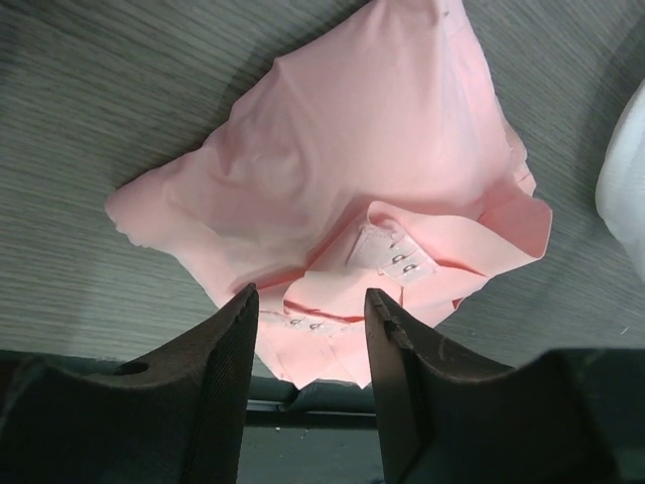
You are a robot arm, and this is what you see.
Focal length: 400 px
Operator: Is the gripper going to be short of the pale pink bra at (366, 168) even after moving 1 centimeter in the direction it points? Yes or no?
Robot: yes
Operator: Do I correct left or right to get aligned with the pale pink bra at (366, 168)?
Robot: I'd say right.
